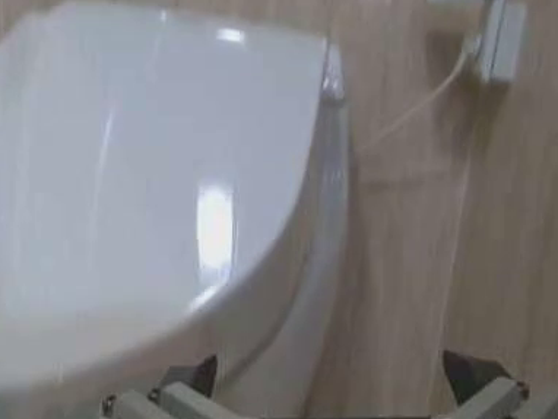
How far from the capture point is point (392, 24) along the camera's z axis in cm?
78.0

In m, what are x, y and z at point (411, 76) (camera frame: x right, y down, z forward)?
(0.224, -0.166, 0.783)

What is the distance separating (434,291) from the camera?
0.809 meters

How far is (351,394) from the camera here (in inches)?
34.16

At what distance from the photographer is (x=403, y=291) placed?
0.818 m

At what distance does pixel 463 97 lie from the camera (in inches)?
30.37

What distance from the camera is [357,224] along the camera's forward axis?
2.752ft

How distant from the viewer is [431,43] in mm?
770

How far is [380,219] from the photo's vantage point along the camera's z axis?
0.815 m

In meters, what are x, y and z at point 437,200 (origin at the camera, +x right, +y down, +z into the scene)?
(0.274, -0.011, 0.796)
